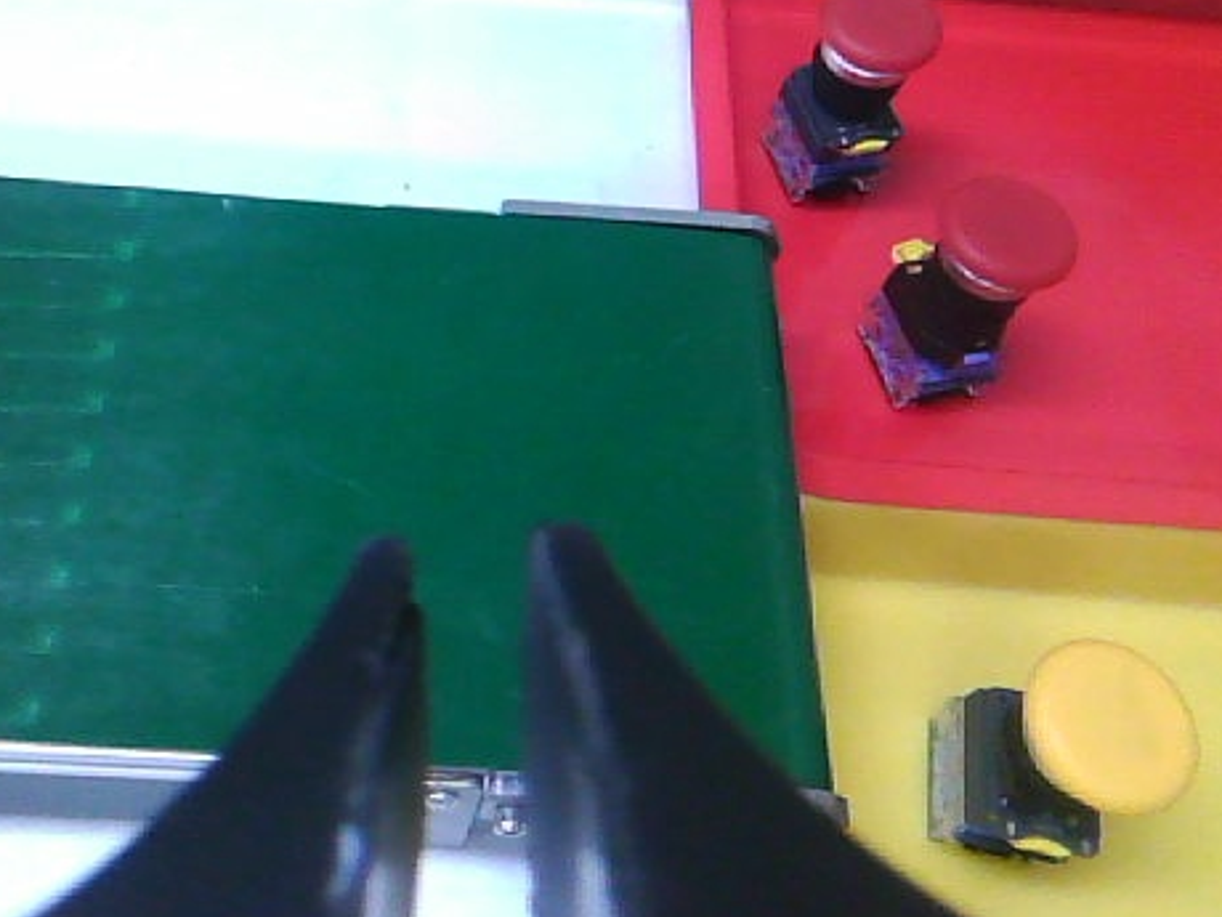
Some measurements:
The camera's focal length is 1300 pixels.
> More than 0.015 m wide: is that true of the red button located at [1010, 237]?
yep
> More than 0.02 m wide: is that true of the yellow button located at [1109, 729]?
yep
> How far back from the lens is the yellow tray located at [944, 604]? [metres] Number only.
0.384
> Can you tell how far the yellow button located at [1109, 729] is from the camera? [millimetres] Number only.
293
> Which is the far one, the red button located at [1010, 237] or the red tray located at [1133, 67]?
red tray
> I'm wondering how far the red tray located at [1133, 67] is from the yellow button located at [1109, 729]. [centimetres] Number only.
30.6
